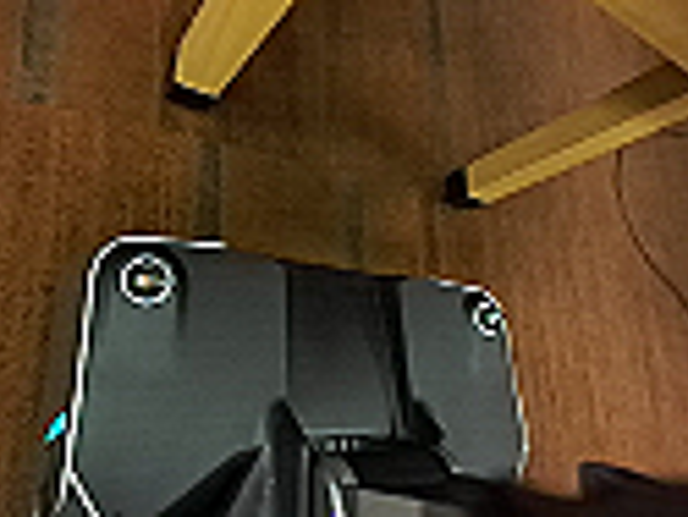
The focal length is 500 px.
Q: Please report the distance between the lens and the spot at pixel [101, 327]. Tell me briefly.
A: 20 in.
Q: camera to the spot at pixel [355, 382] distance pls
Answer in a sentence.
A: The depth is 27 in.
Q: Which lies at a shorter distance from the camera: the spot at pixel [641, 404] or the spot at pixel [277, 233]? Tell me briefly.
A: Closer: the spot at pixel [277, 233]
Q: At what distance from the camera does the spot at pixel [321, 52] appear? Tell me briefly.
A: Roughly 45 in from the viewpoint.
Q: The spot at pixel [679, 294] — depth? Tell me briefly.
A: Approximately 72 in.
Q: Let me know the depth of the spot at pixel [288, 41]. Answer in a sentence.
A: It's roughly 43 in from the lens.
